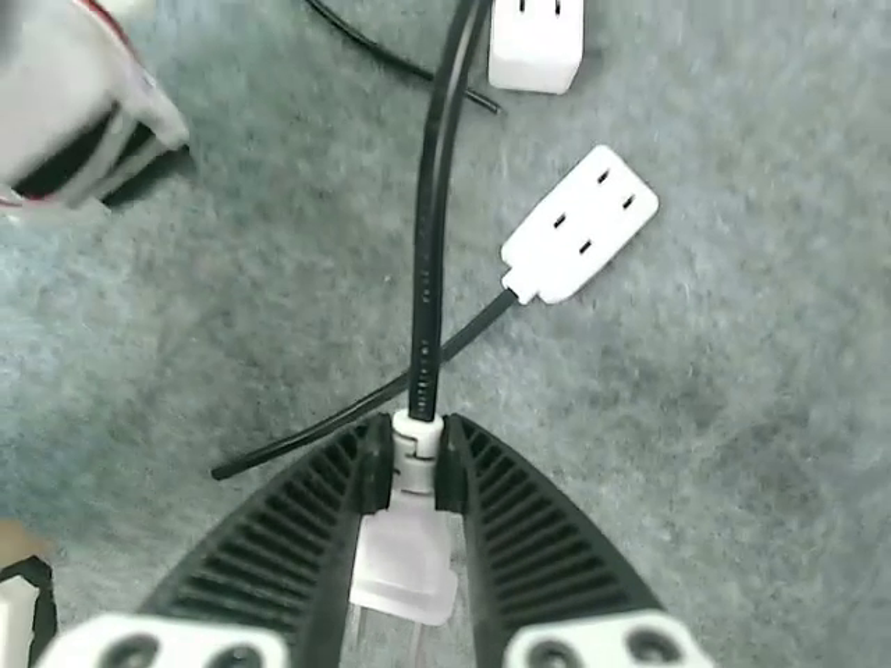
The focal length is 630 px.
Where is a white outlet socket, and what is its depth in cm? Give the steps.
Position in the image: (582, 223)
Opposite edges: (514, 291), (632, 173)
Apparent size = sqrt((632 - 514)^2 + (291 - 173)^2) = 167 px
Real size: about 5.9 cm
Depth = focal length * real size / apparent size = 630 * 5.9 / 167 = 22.3 cm
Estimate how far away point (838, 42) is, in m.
0.24
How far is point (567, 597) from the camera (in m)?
0.08
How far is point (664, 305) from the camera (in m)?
0.24
